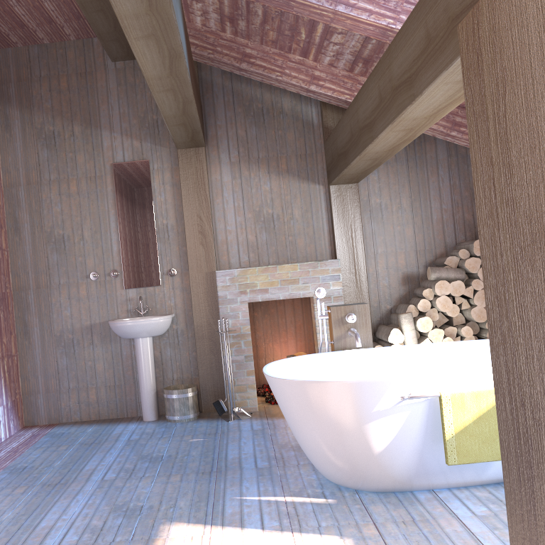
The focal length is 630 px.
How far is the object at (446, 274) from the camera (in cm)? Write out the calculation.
Edge pixels: (426, 273), (466, 275)
Physical span ≈ 34.6 cm
Apparent span = √((466 - 426)² + (275 - 273)²) = 40 px
Depth = focal length × physical span / apparent span = 630 × 34.6 / 40 = 545.0 cm
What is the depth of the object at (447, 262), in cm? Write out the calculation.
Edge pixels: (432, 262), (457, 265)
Physical span ≈ 23.0 cm
Apparent span = √((457 - 432)² + (265 - 262)²) = 25 px
Depth = focal length × physical span / apparent span = 630 × 23.0 / 25 = 579.6 cm
